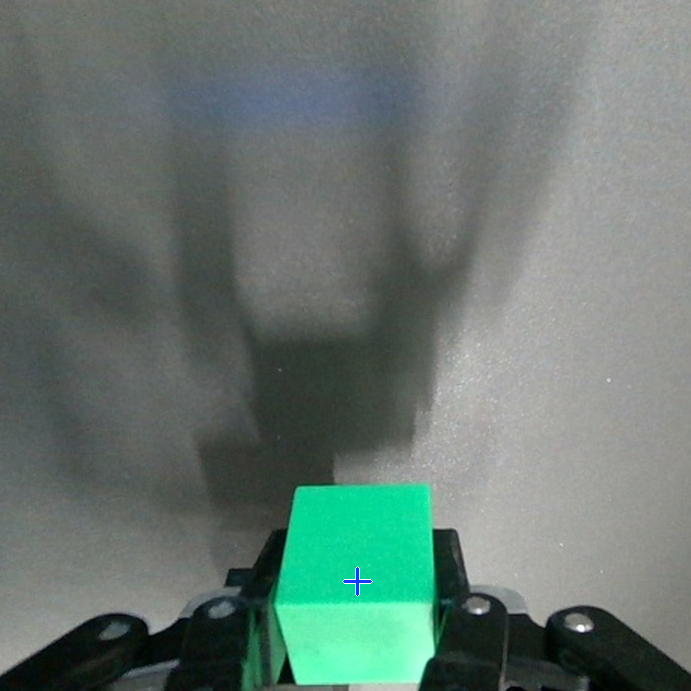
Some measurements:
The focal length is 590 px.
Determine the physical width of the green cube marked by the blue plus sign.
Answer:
3.5 centimetres.
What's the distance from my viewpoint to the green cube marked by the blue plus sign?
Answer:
12.8 centimetres.
